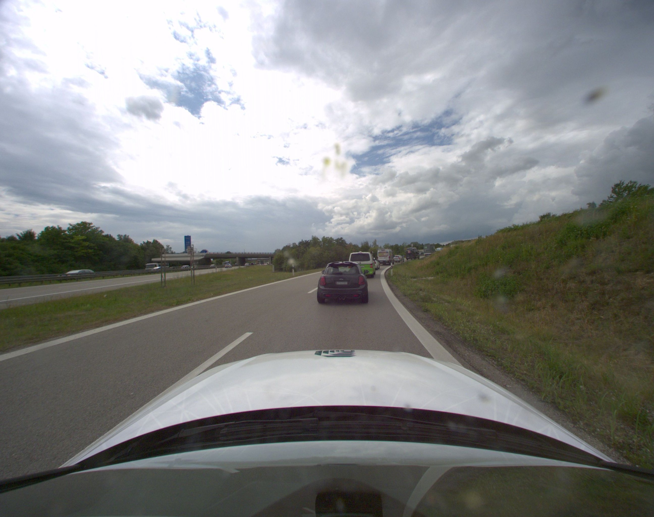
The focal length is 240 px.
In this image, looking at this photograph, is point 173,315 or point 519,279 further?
point 519,279

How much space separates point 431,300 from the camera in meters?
8.51

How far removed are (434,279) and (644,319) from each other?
33.3 ft

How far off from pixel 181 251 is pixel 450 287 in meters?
16.9

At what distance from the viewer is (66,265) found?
48.6 metres

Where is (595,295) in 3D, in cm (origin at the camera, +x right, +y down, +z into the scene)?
(659, 94, 610)

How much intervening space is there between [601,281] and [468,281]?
6.22m

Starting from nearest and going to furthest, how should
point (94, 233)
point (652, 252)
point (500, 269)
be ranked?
1. point (652, 252)
2. point (500, 269)
3. point (94, 233)

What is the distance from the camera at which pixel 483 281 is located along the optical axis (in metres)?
10.4

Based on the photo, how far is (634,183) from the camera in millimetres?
38453

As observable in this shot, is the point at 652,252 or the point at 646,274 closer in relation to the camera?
the point at 646,274

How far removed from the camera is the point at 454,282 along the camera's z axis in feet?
43.7

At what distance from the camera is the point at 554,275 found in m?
8.05

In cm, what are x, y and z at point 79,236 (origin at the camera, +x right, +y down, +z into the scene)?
(-5455, -435, 5295)

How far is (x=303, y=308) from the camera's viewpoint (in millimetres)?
7501

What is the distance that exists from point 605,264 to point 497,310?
9.49 ft

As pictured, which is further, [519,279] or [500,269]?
[500,269]

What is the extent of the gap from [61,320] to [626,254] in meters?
15.5

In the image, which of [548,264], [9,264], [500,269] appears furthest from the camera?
[9,264]

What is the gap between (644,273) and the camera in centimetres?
586

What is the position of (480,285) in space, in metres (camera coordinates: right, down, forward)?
(6.63, 1.25, 10.92)

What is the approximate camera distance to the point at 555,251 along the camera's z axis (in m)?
8.84

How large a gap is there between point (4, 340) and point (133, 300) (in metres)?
6.16
